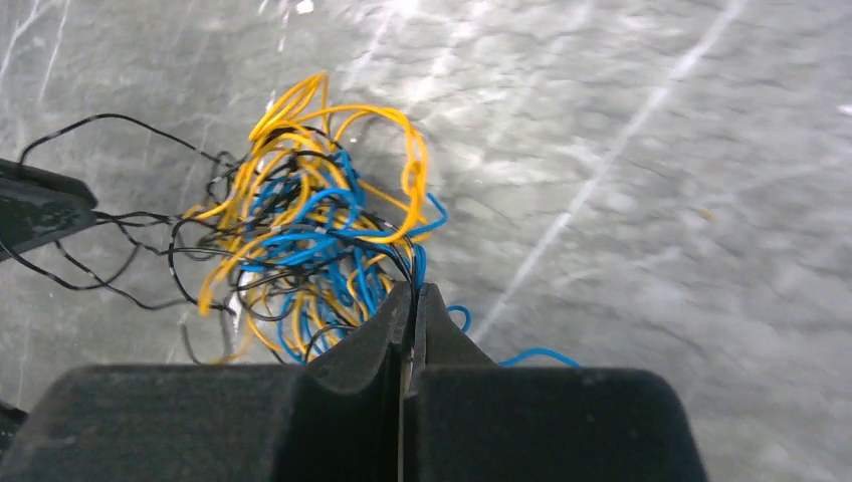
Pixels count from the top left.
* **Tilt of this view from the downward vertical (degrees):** 18
